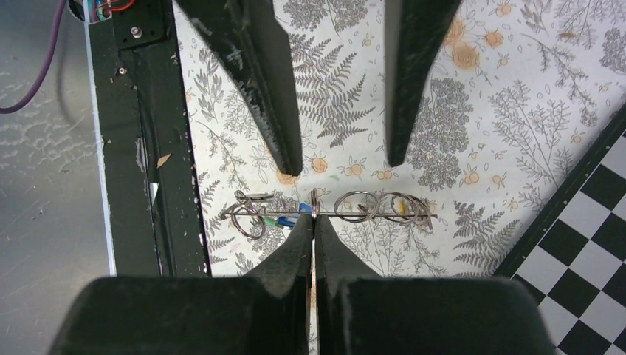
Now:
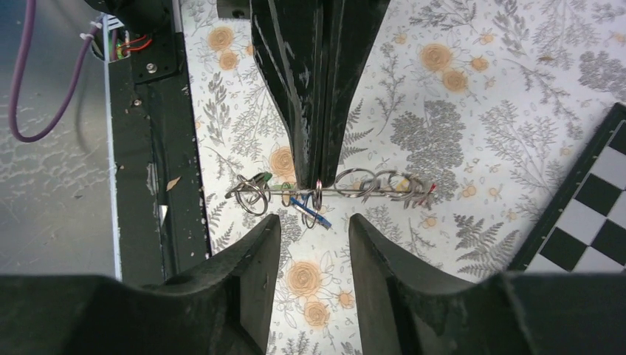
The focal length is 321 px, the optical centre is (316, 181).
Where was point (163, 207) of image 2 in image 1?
[154, 185]
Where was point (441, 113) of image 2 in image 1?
[448, 93]
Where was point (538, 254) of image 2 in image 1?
[537, 245]
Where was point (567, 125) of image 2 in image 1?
[581, 110]
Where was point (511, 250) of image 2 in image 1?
[510, 240]
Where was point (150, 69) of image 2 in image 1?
[135, 34]
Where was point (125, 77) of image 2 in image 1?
[107, 41]
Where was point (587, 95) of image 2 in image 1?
[607, 77]
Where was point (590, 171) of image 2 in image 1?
[601, 163]
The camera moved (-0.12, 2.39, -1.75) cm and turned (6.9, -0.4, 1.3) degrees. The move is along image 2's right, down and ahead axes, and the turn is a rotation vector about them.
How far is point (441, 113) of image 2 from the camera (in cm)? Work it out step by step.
In image 1: (448, 93)
Lens distortion: small
With the camera's turn undone = (448, 93) rotated by (-6.9, 0.4, -1.3) degrees = (446, 130)
Parallax in y = 130 − 113 = 17 px
Pixels from centre = 130 − 181 = -51 px
Depth = (focal length × move down − pixels from centre × move ahead) ÷ parallax = (321 × 2.39 − (-51) × (-1.75)) ÷ 17 = (767.19 − 89.25) ÷ 17 = 677.94 ÷ 17 = 39.9 cm
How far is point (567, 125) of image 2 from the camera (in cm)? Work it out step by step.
In image 1: (581, 110)
Lens distortion: small
With the camera's turn undone = (581, 110) rotated by (-6.9, 0.4, -1.3) degrees = (578, 144)
Parallax in y = 144 − 125 = 19 px
Pixels from centre = 144 − 181 = -37 px
Depth = (focal length × move down − pixels from centre × move ahead) ÷ parallax = (321 × 2.39 − (-37) × (-1.75)) ÷ 19 = (767.19 − 64.75) ÷ 19 = 702.44 ÷ 19 = 37.0 cm
